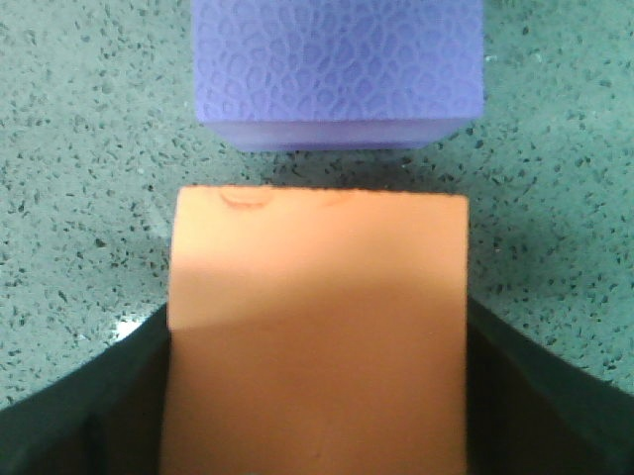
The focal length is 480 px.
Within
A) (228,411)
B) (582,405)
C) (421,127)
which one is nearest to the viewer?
(582,405)

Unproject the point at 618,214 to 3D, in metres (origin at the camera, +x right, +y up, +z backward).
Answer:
(0.099, 0.000, -0.161)

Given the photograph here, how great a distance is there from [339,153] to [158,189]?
2.40 inches

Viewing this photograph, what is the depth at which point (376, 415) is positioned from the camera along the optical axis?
0.300 feet

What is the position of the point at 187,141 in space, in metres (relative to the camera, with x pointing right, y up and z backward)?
(-0.043, 0.025, -0.161)

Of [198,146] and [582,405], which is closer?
[582,405]

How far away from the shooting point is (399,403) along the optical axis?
9.2cm

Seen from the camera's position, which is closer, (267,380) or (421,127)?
(267,380)

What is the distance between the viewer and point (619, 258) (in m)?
0.161

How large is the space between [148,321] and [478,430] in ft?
0.221

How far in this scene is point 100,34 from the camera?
16.1cm

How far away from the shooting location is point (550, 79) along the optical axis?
0.160 m

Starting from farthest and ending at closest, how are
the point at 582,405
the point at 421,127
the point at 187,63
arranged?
the point at 187,63 → the point at 421,127 → the point at 582,405

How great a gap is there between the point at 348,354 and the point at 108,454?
4.3cm

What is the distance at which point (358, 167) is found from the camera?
0.161 meters

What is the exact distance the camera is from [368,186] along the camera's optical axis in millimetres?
161

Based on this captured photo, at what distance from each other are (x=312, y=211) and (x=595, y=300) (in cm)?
11.7

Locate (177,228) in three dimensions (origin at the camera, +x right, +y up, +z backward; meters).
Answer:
(-0.028, -0.002, -0.097)

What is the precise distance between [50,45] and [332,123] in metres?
0.113

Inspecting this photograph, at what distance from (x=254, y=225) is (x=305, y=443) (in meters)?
0.042

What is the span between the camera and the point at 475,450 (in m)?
0.093

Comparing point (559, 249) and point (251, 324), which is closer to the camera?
point (251, 324)

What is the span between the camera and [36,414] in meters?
0.067
